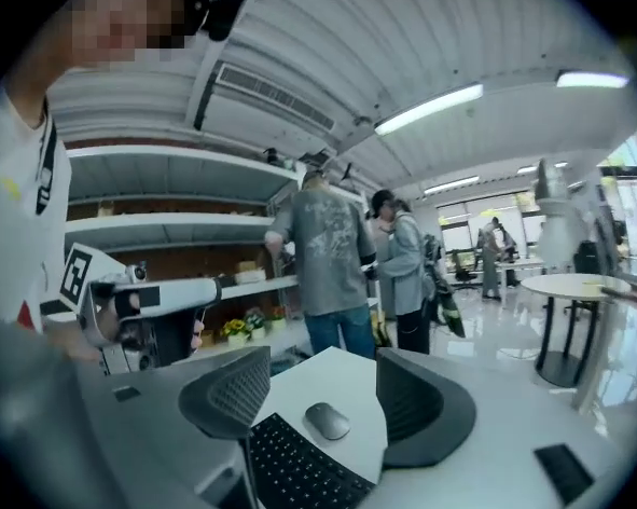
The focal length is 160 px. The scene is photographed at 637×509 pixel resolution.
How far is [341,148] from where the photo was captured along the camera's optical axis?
2307 mm

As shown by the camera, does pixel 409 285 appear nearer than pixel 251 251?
Yes

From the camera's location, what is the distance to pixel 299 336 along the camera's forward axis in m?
0.99

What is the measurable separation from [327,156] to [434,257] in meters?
1.91

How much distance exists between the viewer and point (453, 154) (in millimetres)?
2469

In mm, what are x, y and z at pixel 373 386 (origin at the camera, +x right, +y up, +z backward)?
(153, -361, -357)

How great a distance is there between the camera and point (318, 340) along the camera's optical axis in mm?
824

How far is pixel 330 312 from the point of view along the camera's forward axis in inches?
30.49

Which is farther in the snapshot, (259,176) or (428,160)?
(428,160)

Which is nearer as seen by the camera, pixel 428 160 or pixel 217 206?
pixel 217 206

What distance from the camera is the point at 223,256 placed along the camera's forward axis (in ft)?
4.61

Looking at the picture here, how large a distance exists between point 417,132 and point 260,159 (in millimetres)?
2386

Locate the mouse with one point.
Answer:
(327, 421)

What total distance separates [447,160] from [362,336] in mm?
3904

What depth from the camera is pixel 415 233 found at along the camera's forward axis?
960 mm

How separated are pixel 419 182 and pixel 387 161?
1.30 meters

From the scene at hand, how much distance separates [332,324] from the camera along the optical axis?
0.84 metres

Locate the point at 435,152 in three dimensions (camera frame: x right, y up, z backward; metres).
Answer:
(2.215, 1.978, -2.491)
